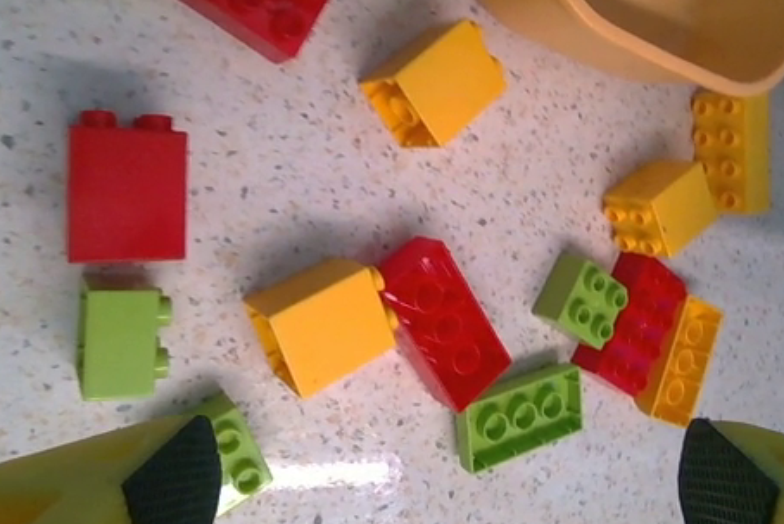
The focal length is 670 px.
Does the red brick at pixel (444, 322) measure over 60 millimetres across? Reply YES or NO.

NO

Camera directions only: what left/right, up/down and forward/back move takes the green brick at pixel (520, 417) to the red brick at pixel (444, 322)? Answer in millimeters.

left: 35 millimetres, up: 51 millimetres and back: 43 millimetres

